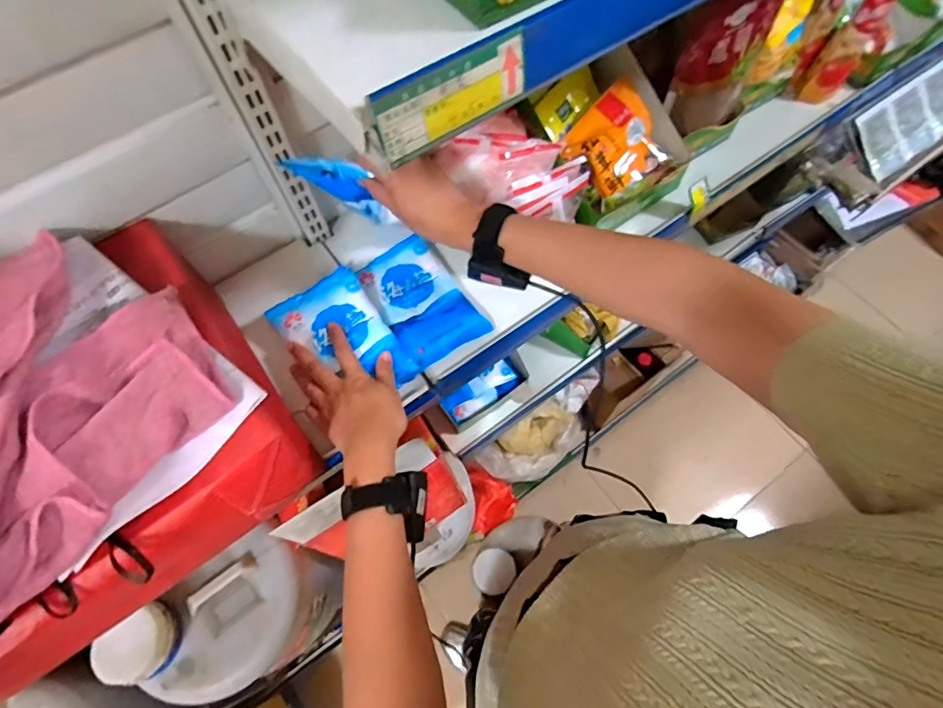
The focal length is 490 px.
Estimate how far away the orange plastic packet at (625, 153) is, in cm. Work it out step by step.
Opposite edges: (590, 105), (653, 187)
Real span ≈ 13.4 cm
Span in the image = sqrt((653 - 590)^2 + (187 - 105)^2) = 103 px
Depth = focal length * real span / span in the image = 490 * 13.4 / 103 = 63.7 cm
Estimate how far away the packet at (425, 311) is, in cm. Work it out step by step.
Opposite edges: (382, 253), (456, 349)
Real span ≈ 15.5 cm
Span in the image = sqrt((456 - 382)^2 + (349 - 253)^2) = 121 px
Depth = focal length * real span / span in the image = 490 * 15.5 / 121 = 62.8 cm
